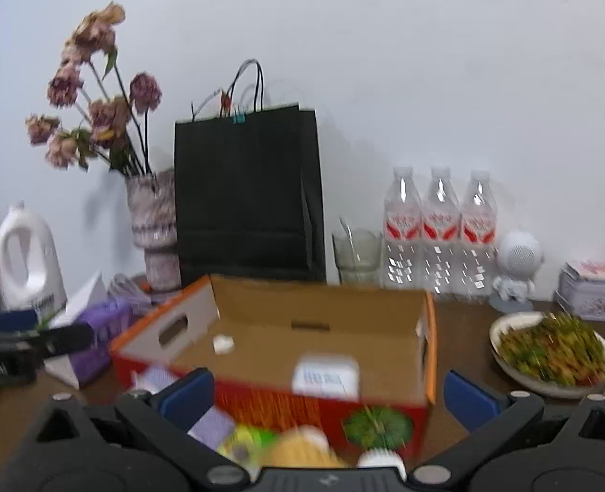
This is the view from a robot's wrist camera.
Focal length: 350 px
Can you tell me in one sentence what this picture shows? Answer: A robot gripper faces a cluttered table against a pale wall, with an open cardboard box, a black paper bag, a vase of dried-looking flowers, three clear bottles and a plate of food.
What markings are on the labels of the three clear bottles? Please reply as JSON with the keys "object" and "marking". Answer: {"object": "three clear bottles", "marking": "red and white labels"}
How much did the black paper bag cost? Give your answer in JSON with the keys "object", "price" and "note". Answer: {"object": "black paper bag", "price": null, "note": "The price can't be told from the photo."}
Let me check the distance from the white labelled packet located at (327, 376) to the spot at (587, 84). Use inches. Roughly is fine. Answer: 25 inches.
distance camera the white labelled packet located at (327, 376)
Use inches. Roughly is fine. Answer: 13 inches.
